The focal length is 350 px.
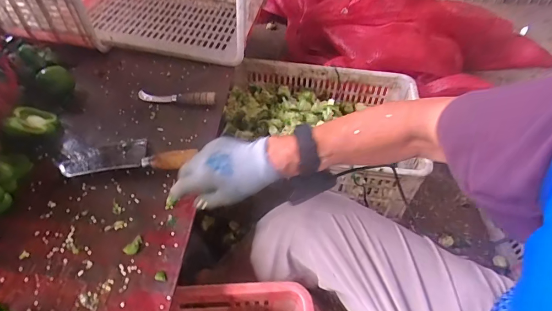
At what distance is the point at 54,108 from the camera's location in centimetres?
73.9

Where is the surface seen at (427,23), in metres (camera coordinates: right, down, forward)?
(0.594, -0.516, 1.390)

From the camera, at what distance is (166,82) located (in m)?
0.83

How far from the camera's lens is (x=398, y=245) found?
52.2 cm

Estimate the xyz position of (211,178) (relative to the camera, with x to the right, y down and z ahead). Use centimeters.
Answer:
(-8.6, 3.0, 46.7)

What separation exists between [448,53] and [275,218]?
100.6 centimetres

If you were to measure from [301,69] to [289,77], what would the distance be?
4.2cm

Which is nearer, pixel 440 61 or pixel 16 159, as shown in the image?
pixel 16 159

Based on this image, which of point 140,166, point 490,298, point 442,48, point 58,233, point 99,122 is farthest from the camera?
point 442,48

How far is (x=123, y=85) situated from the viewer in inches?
31.95

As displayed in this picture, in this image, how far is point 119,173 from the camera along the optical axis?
0.63 metres

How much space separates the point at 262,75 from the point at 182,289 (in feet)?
2.11

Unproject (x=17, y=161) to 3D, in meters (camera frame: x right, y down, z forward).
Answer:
(-0.468, 0.011, 0.633)

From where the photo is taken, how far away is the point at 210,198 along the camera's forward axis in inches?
18.77

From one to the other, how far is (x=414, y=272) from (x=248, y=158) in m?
0.28

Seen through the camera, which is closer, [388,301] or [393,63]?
[388,301]

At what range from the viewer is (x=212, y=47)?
2.923 feet

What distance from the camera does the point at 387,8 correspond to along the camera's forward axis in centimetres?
134.0

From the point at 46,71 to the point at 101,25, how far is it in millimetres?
246

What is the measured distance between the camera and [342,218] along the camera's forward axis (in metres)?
0.54

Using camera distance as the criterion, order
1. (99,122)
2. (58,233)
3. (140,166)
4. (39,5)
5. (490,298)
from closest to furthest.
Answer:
(490,298) < (58,233) < (140,166) < (99,122) < (39,5)

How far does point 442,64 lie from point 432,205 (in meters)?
0.54

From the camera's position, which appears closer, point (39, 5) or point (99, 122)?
point (99, 122)
